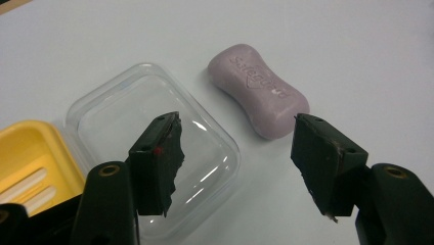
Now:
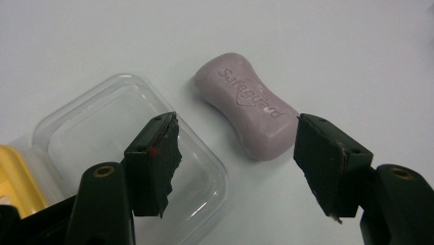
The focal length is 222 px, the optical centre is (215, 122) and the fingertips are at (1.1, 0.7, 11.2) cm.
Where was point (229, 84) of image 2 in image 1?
[240, 69]
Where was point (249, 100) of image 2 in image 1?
[258, 83]
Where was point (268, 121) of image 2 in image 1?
[276, 102]
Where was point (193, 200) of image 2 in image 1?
[206, 174]
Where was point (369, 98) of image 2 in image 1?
[373, 85]
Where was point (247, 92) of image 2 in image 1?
[256, 76]
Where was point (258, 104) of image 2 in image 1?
[266, 87]
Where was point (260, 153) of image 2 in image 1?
[269, 131]
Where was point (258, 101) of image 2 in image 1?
[266, 84]
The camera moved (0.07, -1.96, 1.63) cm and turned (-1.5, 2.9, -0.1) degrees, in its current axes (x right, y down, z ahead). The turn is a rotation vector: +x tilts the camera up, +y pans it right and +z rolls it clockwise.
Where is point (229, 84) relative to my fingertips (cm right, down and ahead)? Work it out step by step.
Match in image 1: (240, 69)
Lens distortion: small
Without the rotation = (240, 69) rotated by (1.5, -2.9, 0.1) degrees = (229, 63)
Shift in y = 63 - 84 = -21 px
Pixels from centre = 63 - 122 = -59 px
Depth = (focal length * move down - pixels from centre * move ahead) / shift = (222 * (-1.96) - (-59) * 1.63) / (-21) = (-435.12 - (-96.17)) / (-21) = -338.95 / (-21) = 16.1 cm
Right of the camera = (x - centre x) * depth / focal length = (229 - 215) * 16.1 / 222 = 1.0 cm
Down from the camera = (y - centre y) * depth / focal length = (84 - 122) * 16.1 / 222 = -2.8 cm
Offset = (right, down, depth) - fingertips = (1.0, -2.8, 16.1) - (1.1, 0.7, 11.2) = (-0.1, -3.5, 4.9) cm
Between the fingers? no
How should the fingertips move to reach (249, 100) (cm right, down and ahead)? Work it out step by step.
Match in image 1: (258, 83)
Lens distortion: small
Without the rotation = (258, 83) rotated by (1.5, -2.9, 0.1) degrees = (247, 77)
Shift in y = 77 - 100 = -23 px
Pixels from centre = 77 - 122 = -45 px
Depth = (focal length * move down - pixels from centre * move ahead) / shift = (222 * (-1.96) - (-45) * 1.63) / (-23) = (-435.12 - (-73.35)) / (-23) = -361.77 / (-23) = 15.7 cm
Right of the camera = (x - centre x) * depth / focal length = (249 - 215) * 15.7 / 222 = 2.4 cm
Down from the camera = (y - centre y) * depth / focal length = (100 - 122) * 15.7 / 222 = -1.6 cm
Offset = (right, down, depth) - fingertips = (2.4, -1.6, 15.7) - (1.1, 0.7, 11.2) = (1.3, -2.3, 4.5) cm
Between the fingers? no
